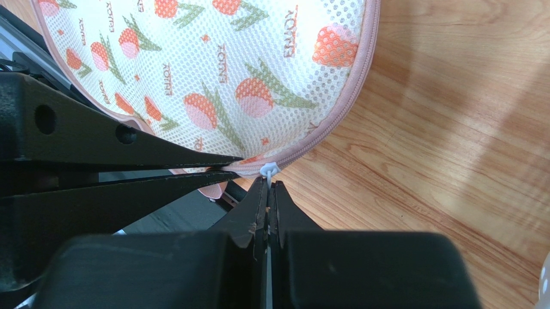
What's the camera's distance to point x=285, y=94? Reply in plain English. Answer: It's 15.0 cm away.
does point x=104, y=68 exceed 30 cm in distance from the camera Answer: nope
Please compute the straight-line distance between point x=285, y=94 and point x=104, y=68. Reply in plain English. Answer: Around 15.4 cm.
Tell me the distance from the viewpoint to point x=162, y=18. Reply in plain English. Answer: I'd estimate 17.8 cm.
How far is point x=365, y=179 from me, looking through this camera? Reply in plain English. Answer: 17.4 cm or so.
